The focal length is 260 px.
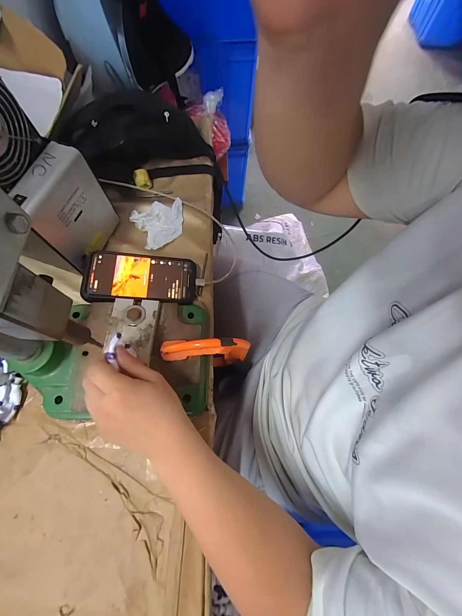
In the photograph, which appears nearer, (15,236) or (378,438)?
(15,236)

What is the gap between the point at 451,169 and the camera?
208 millimetres

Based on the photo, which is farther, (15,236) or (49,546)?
(49,546)

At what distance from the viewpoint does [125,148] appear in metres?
0.460

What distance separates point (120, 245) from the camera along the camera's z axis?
45.9 cm

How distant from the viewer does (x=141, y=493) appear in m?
0.332

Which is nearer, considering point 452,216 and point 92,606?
point 452,216

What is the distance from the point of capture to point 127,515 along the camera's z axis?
1.060 feet

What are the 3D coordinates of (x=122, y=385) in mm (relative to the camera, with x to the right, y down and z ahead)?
(-109, 78, 260)

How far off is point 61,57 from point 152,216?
1.019ft

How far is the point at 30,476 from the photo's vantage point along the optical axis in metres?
0.337

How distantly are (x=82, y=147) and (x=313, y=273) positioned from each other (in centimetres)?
99.3

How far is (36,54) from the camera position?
46.1 cm

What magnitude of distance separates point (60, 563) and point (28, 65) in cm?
78.5

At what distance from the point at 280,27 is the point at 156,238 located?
15.42 inches

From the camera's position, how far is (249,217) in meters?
1.470

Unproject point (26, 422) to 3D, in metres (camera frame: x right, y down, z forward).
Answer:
(-0.283, 0.158, 0.360)

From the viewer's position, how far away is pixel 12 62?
1.559ft

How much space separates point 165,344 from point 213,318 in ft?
0.328

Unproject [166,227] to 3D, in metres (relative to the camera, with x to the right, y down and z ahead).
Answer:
(-0.116, -0.143, 0.467)

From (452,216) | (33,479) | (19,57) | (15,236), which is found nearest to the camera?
(15,236)

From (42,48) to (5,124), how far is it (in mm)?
292

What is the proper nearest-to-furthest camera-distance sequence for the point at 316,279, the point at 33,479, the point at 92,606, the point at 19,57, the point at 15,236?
the point at 15,236 → the point at 92,606 → the point at 33,479 → the point at 19,57 → the point at 316,279
